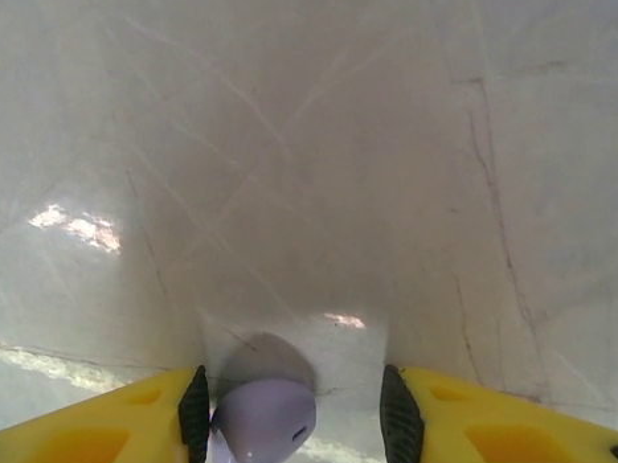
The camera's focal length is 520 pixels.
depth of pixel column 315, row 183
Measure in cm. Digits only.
7.7
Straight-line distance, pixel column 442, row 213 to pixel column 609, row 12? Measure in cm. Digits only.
3.4
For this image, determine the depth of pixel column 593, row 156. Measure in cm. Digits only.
7.4
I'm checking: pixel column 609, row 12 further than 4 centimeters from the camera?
yes
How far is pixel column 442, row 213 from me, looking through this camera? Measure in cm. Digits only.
7.9
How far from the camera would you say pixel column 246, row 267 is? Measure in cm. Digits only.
8.4
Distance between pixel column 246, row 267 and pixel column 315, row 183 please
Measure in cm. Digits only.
1.8
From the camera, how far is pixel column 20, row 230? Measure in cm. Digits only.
8.2
